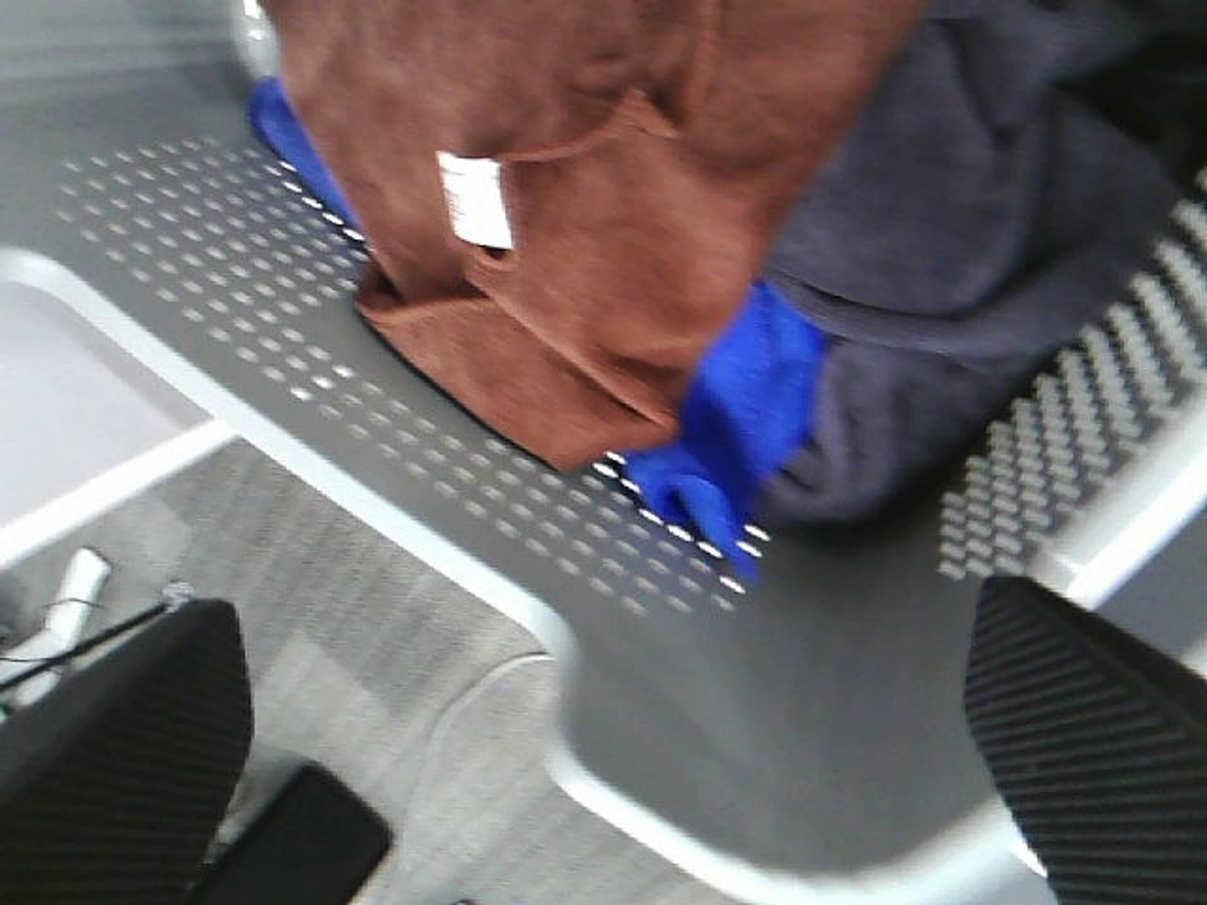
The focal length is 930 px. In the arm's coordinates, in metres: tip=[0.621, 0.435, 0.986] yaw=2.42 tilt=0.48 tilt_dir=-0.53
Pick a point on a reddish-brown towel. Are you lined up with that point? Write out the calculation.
Reddish-brown towel: at (564, 191)
Spot straight below the gripper: (875, 287)
Error right in the picture ≈ -0.094 m
Error up in the picture ≈ 0.019 m
Picture right, in the arm's axes = (cos(yaw), sin(yaw)) = (cos(2.42), sin(2.42)) = (-0.751, 0.661)
Picture up, in the arm's axes = (-sin(yaw), cos(yaw)) = (-0.661, -0.751)
Move = error right * picture right + error up * picture up = -0.094 * (-0.751, 0.661) + 0.019 * (-0.661, -0.751) = (0.058, -0.076) m
Goal = tip + move = (0.621, 0.435) + (0.058, -0.076) = (0.679, 0.359) m
Distance to move = sqrt(0.058^2 + (-0.076)^2) = 0.096 m
Lined up (within 0.02 m)? 0.096 >= 0.02, so no
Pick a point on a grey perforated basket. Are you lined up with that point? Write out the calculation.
Grey perforated basket: at (225, 244)
Spot straight below the gripper: (875, 287)
Error right in the picture ≈ -0.208 m
Error up in the picture ≈ -0.009 m, ignoring height (the point only appears above the landing spot because of the viewpoint)
Picture right, in the arm's axes = (cos(yaw), sin(yaw)) = (cos(2.42), sin(2.42)) = (-0.751, 0.661)
Picture up, in the arm's axes = (-sin(yaw), cos(yaw)) = (-0.661, -0.751)
Move = error right * picture right + error up * picture up = -0.208 * (-0.751, 0.661) + (-0.009) * (-0.661, -0.751) = (0.162, -0.131) m
Goal = tip + move = (0.621, 0.435) + (0.162, -0.131) = (0.783, 0.304) m
Distance to move = sqrt(0.162^2 + (-0.131)^2) = 0.208 m
Lined up (within 0.02 m)? 0.208 >= 0.02, so no
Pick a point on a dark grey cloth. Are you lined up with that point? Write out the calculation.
Dark grey cloth: at (962, 244)
Spot straight below the gripper: (875, 287)
Error right in the picture ≈ 0.021 m
Error up in the picture ≈ 0.017 m
Picture right, in the arm's axes = (cos(yaw), sin(yaw)) = (cos(2.42), sin(2.42)) = (-0.751, 0.661)
Picture up, in the arm's axes = (-sin(yaw), cos(yaw)) = (-0.661, -0.751)
Move = error right * picture right + error up * picture up = 0.021 * (-0.751, 0.661) + 0.017 * (-0.661, -0.751) = (-0.027, 0.001) m
Goal = tip + move = (0.621, 0.435) + (-0.027, 0.001) = (0.594, 0.436) m
Distance to move = sqrt((-0.027)^2 + 0.001^2) = 0.027 m
Lined up (within 0.02 m)? 0.027 >= 0.02, so no
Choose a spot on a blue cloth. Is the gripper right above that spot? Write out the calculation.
Blue cloth: at (745, 413)
Spot straight below the gripper: (875, 287)
Error right in the picture ≈ -0.033 m
Error up in the picture ≈ -0.047 m
Picture right, in the arm's axes = (cos(yaw), sin(yaw)) = (cos(2.42), sin(2.42)) = (-0.751, 0.661)
Picture up, in the arm's axes = (-sin(yaw), cos(yaw)) = (-0.661, -0.751)
Move = error right * picture right + error up * picture up = -0.033 * (-0.751, 0.661) + (-0.047) * (-0.661, -0.751) = (0.056, 0.013) m
Goal = tip + move = (0.621, 0.435) + (0.056, 0.013) = (0.677, 0.448) m
Distance to move = sqrt(0.056^2 + 0.013^2) = 0.057 m
Lined up (within 0.02 m)? 0.057 >= 0.02, so no
